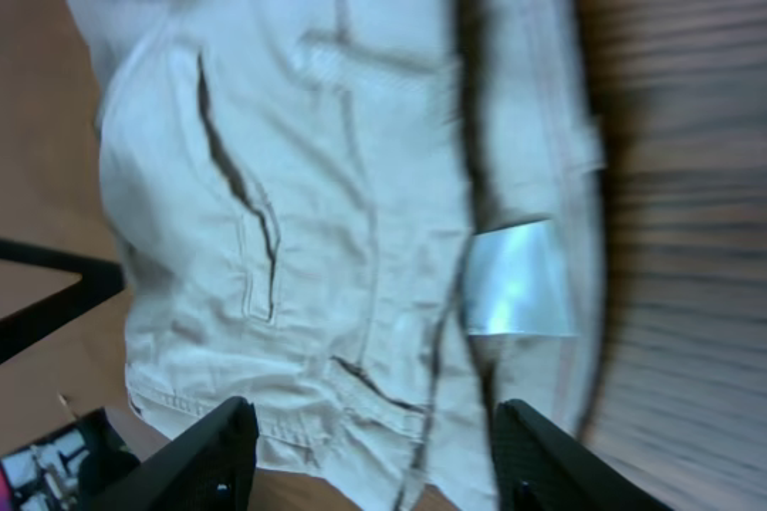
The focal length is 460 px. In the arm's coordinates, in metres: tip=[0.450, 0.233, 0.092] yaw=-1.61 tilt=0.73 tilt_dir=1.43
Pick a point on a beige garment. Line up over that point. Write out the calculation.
Beige garment: pixel (287, 190)
Where the gripper would land: (528, 303)
Offset right in the picture: about -0.093 m
Offset up in the picture: about 0.025 m
Picture right, in the arm's axes = (cos(yaw), sin(yaw)) = (cos(-1.61), sin(-1.61)) = (-0.039, -0.999)
Picture up, in the arm's axes = (-sin(yaw), cos(yaw)) = (0.999, -0.039)
Move = offset right * picture right + offset up * picture up = -0.093 * (-0.039, -0.999) + 0.025 * (0.999, -0.039) = (0.029, 0.092) m
Target = tip + move = (0.450, 0.233) + (0.029, 0.092) = (0.479, 0.325) m
Length of the move = sqrt(0.029^2 + 0.092^2) = 0.096 m
Lined up before moving (within 0.02 m)? 0.096 >= 0.02, so no
